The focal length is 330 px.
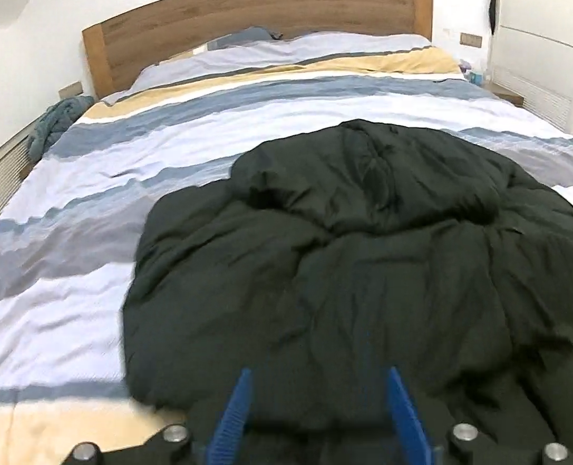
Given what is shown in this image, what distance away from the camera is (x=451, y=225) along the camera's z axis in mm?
215

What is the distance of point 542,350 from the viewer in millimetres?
144

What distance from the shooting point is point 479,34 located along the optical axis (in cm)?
149.4

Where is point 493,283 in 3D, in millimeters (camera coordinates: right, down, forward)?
(131, 28, 174)

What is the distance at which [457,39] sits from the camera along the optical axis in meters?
1.523

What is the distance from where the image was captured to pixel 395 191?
0.237 metres

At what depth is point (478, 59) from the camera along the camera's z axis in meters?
1.600

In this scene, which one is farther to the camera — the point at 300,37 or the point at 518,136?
the point at 300,37

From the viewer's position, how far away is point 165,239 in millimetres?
281

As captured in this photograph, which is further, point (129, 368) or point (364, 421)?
point (129, 368)

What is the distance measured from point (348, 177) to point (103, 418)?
0.968ft

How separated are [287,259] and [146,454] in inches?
6.68

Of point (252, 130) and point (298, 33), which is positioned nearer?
point (252, 130)

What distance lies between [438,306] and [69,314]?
14.94 inches

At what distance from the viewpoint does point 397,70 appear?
1.208 meters

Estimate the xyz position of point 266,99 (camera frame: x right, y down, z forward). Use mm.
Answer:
(-64, -386, 878)

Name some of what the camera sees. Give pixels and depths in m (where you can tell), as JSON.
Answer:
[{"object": "large black puffer jacket", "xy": [367, 258], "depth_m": 0.207}, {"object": "wooden headboard", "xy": [262, 20], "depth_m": 1.391}, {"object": "blue-green cloth", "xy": [57, 120]}, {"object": "bed", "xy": [61, 247], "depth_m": 0.413}]

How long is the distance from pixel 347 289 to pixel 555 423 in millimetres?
158
